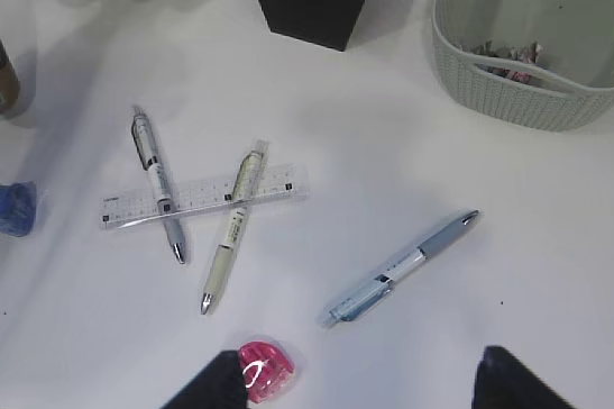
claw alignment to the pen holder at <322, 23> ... Left 1.9 centimetres, up 5.3 centimetres.
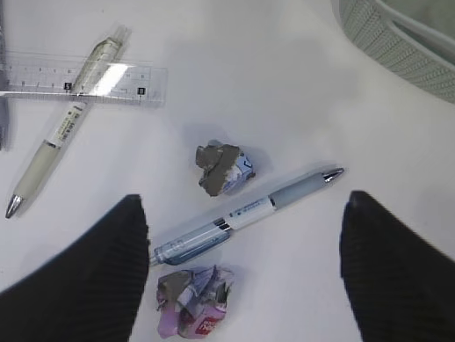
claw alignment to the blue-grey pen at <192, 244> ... Left 3.0 centimetres, down 12.3 centimetres.
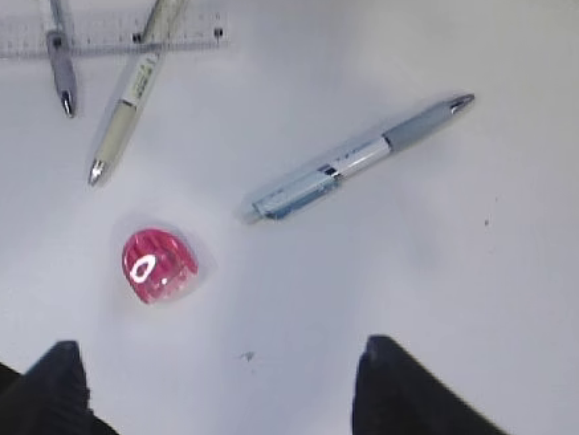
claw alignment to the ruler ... Left 6.5 centimetres, up 1.2 centimetres.
